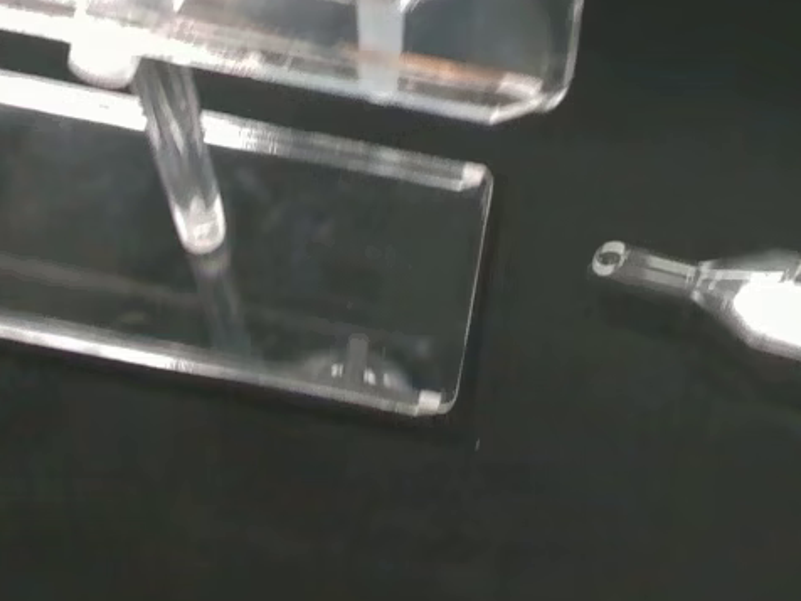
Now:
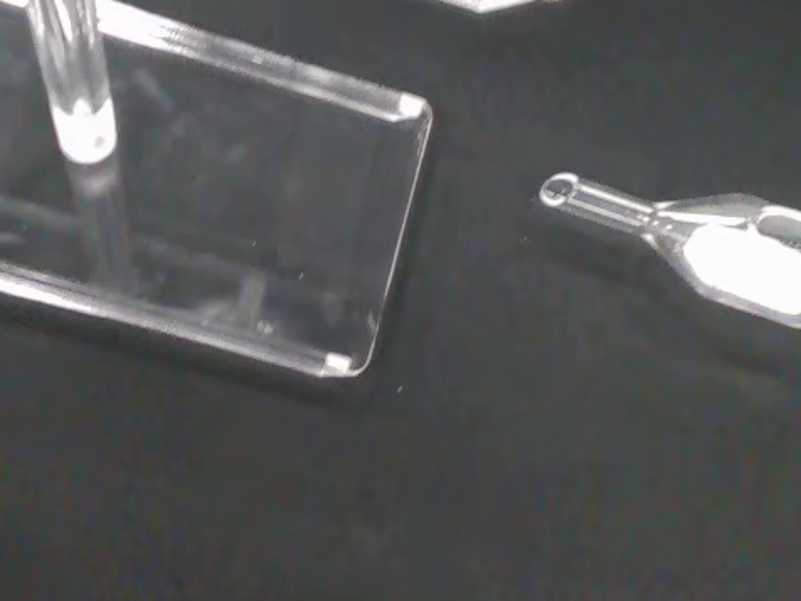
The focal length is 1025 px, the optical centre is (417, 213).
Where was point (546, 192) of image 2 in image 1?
[596, 263]
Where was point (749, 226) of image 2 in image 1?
[788, 279]
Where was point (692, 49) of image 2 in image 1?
[733, 117]
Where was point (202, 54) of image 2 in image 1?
[290, 150]
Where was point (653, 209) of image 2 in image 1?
[697, 269]
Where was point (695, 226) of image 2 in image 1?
[740, 283]
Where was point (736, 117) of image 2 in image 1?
[777, 177]
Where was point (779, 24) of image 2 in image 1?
out of view
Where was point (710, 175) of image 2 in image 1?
[755, 233]
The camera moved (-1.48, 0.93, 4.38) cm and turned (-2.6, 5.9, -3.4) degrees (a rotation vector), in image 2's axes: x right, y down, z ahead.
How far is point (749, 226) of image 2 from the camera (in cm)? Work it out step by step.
Match in image 1: (788, 279)
Lens distortion: small
Corrected for the turn = (788, 279) rotated by (2.6, -5.9, 3.4) degrees = (669, 249)
Parallax in x = 669 - 749 = -80 px
Pixels from centre = 669 - 417 = 252 px
Depth = (focal length * move right - pixels from centre * move ahead) / parallax = (1025 * (-1.48) - 252 * 4.38) / (-80) = (-1517 - 1103.76) / (-80) = -2620.76 / (-80) = 32.8 cm
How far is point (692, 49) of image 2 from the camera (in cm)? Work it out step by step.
Match in image 1: (733, 117)
Lens distortion: small
Corrected for the turn = (733, 117) rotated by (2.6, -5.9, 3.4) degrees = (628, 88)
Parallax in x = 628 - 692 = -64 px
Pixels from centre = 628 - 417 = 211 px
Depth = (focal length * move right - pixels from centre * move ahead) / parallax = (1025 * (-1.48) - 211 * 4.38) / (-64) = (-1517 - 924.18) / (-64) = -2441.18 / (-64) = 38.1 cm
